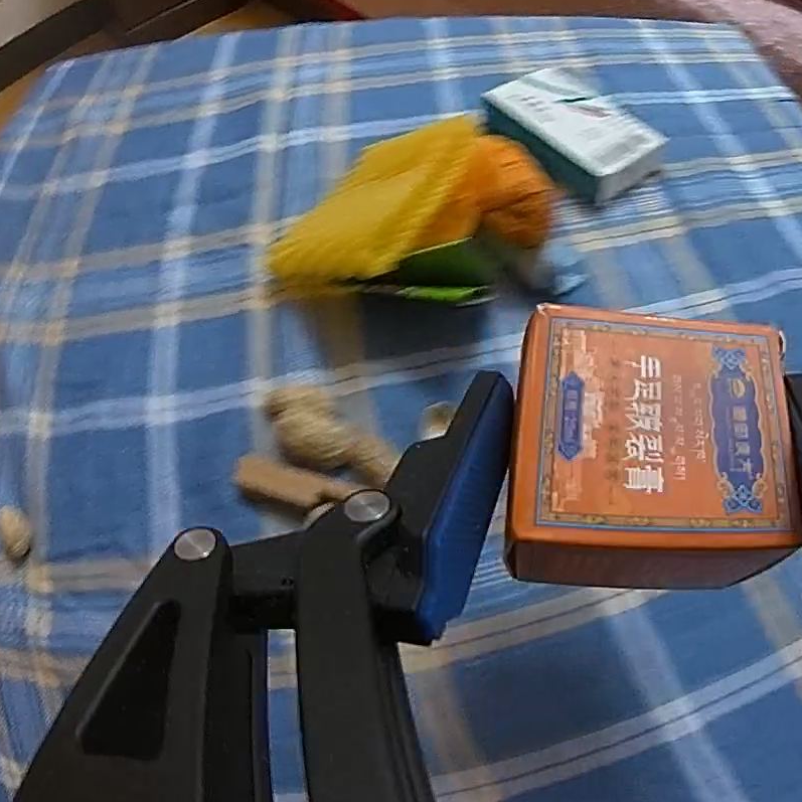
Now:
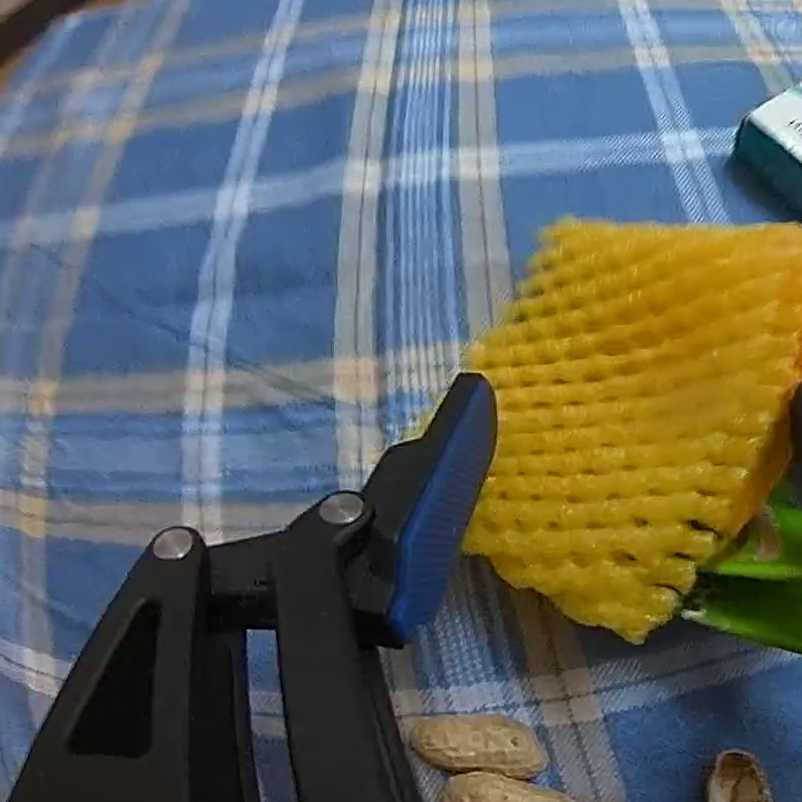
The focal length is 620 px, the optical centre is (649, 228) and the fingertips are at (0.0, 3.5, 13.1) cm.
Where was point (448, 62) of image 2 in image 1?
[322, 82]
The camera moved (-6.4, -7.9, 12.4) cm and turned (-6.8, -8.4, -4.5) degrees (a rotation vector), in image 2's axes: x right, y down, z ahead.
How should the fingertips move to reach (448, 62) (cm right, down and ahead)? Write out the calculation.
Same point in image 1: (322, 82)
Lens distortion: too large to triangulate
Depth by eye ~ 21.7 cm
Right of the camera ~ -7.5 cm
Down from the camera ~ -6.2 cm
Offset = (right, down, depth) - fingertips = (-7.5, -6.2, 21.7) - (0.0, 3.5, 13.1) = (-7.5, -9.7, 8.6) cm
Between the fingers? no
